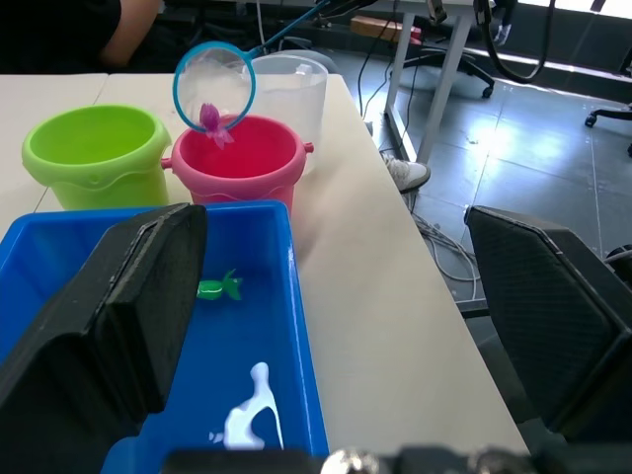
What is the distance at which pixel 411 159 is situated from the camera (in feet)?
5.141

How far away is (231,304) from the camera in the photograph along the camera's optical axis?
30.5 cm

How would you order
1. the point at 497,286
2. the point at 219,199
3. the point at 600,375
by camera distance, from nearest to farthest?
1. the point at 600,375
2. the point at 497,286
3. the point at 219,199

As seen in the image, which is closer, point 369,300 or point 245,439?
point 245,439

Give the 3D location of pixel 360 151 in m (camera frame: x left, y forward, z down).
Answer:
(-0.059, 0.521, -0.113)

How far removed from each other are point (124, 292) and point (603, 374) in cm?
7.5

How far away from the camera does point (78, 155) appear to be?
36.6cm

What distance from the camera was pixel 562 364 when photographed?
2.64 inches

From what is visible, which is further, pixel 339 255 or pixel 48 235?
pixel 339 255

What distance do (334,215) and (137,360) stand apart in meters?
0.362

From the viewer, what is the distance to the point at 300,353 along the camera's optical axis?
21.5 centimetres

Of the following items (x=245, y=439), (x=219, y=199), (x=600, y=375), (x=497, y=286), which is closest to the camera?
(x=600, y=375)

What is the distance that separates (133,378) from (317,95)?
394 millimetres

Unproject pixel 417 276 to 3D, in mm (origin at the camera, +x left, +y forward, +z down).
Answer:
(-94, 364, 37)

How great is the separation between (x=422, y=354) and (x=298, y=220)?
0.181 metres

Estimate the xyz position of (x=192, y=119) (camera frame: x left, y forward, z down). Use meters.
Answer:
(0.104, 0.325, -0.098)

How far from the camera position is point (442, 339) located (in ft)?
1.041

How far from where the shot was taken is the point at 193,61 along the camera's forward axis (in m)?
0.305

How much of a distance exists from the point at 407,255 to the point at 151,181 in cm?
24.6

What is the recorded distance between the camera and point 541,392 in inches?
2.85

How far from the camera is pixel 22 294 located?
26.1 cm

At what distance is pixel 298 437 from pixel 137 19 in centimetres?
100.4

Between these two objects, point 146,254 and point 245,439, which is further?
point 245,439
